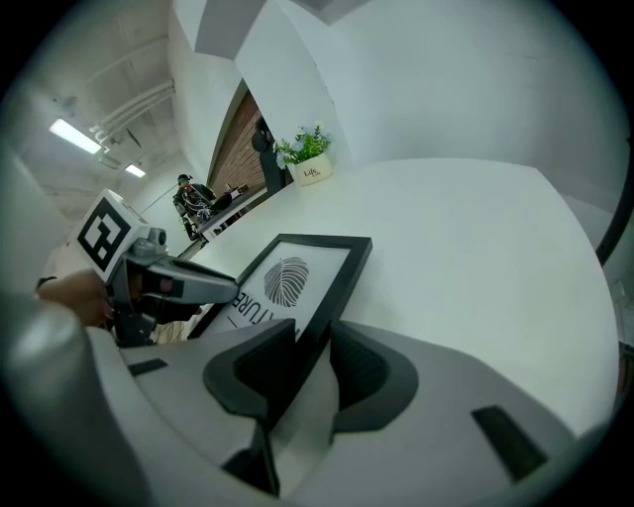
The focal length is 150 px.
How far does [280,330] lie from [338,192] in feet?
0.969

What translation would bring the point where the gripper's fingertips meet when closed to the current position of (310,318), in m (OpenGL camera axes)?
(0.002, -0.008, -0.016)

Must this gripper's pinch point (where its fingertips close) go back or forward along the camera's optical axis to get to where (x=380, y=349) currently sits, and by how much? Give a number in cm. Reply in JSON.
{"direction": "back", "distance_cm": 4.3}

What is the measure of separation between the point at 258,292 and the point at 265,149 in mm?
989

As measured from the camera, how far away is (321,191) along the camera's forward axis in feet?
1.208

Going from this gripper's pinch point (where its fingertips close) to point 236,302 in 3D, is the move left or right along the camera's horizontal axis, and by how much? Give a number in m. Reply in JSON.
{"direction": "left", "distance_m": 0.091}

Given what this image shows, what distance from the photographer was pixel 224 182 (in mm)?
2493

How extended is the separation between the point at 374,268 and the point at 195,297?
7.17 inches

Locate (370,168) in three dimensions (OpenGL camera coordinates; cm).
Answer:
(15.0, 21.9, -37.5)

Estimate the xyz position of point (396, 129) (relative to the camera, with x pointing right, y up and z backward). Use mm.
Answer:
(219, 325, -319)

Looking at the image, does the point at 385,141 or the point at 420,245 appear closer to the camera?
the point at 420,245

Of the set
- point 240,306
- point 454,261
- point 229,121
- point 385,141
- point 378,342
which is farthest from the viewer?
point 229,121

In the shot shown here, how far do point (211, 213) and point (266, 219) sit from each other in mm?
1304

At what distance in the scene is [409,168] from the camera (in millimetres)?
285

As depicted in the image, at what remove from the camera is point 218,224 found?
1140 mm

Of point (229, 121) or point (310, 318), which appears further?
point (229, 121)

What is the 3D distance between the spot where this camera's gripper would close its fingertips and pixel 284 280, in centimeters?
6.3

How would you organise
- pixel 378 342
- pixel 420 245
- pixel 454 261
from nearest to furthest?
pixel 378 342 → pixel 454 261 → pixel 420 245

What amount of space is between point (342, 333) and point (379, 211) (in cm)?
17.2

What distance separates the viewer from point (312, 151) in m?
0.403

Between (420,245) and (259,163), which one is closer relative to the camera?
(420,245)

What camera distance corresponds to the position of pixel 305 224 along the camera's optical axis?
0.850ft

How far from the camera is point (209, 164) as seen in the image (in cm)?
201.3

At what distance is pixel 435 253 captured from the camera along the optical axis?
0.385 ft

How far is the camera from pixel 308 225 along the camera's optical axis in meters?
0.252

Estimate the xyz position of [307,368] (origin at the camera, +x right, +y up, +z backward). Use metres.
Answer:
(-0.007, -0.094, -0.098)

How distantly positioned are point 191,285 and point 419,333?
0.198m
